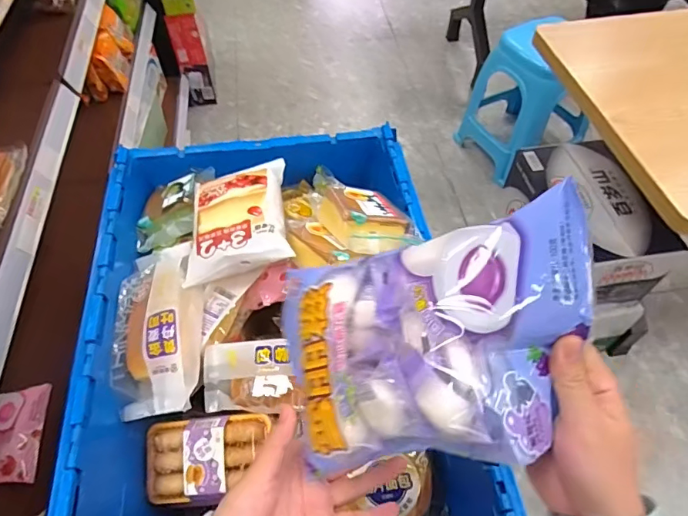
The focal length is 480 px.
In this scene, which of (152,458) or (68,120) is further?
(68,120)

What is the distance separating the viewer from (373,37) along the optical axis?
2.515 meters

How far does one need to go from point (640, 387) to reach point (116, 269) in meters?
1.424

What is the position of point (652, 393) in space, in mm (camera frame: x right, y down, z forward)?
(870, 383, 1369)

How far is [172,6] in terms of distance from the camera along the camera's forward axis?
1.860 m

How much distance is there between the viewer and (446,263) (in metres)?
0.267

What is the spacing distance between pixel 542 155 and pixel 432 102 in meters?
0.997

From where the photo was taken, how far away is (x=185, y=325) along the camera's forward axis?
0.571 m

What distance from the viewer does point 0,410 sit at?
833 millimetres

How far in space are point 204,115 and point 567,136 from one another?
5.201ft

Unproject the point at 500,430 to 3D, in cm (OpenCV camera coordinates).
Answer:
(7.9, 8.7, 24.5)

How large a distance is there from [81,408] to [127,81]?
4.216ft

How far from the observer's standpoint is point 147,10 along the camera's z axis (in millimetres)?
1808

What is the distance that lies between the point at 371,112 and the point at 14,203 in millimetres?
1653

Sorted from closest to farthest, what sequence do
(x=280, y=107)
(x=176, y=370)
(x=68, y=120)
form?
(x=176, y=370)
(x=68, y=120)
(x=280, y=107)

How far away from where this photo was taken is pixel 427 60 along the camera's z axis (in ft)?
7.979

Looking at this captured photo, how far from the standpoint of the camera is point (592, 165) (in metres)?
1.226

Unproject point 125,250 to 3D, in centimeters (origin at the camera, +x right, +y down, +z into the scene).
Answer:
(-29.2, -1.0, 64.0)

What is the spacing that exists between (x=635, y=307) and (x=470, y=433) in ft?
4.091

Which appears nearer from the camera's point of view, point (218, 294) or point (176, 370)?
point (176, 370)

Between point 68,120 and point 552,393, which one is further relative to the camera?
point 68,120

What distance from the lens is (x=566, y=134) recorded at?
2.042m

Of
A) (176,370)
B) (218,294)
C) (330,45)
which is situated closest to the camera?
(176,370)
